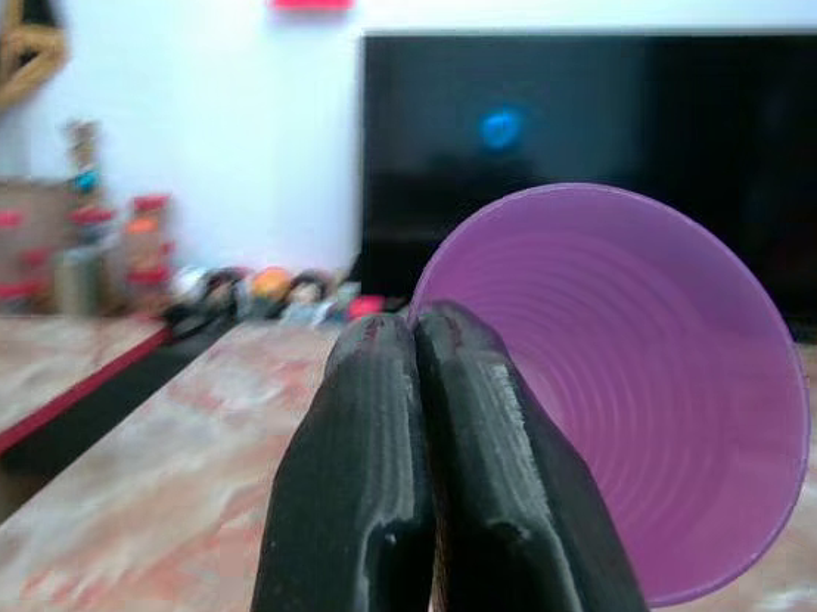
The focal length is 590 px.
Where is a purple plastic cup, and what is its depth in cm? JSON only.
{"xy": [654, 348], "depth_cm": 13.6}
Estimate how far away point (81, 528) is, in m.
0.404
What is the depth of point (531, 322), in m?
0.152
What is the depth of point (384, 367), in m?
0.072
